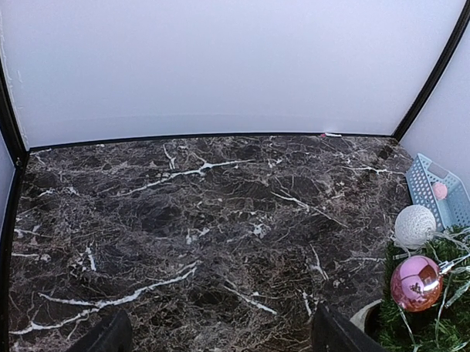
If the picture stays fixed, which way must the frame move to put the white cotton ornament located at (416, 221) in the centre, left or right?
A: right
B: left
A
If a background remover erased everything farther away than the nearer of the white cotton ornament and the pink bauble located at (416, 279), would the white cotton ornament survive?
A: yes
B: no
B
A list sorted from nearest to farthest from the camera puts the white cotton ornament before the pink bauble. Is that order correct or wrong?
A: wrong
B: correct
A
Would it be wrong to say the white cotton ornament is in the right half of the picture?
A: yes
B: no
B
